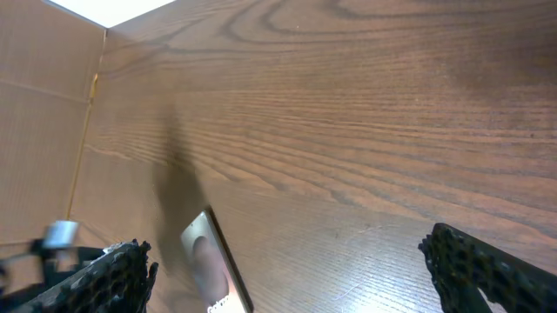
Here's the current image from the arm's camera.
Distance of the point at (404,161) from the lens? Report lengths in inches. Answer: 11.2 in
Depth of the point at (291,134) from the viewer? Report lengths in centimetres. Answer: 37.0 cm
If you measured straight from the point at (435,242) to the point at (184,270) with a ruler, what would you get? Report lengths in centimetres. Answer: 44.6 cm
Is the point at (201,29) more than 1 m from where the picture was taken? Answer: no
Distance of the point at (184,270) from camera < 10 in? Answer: no
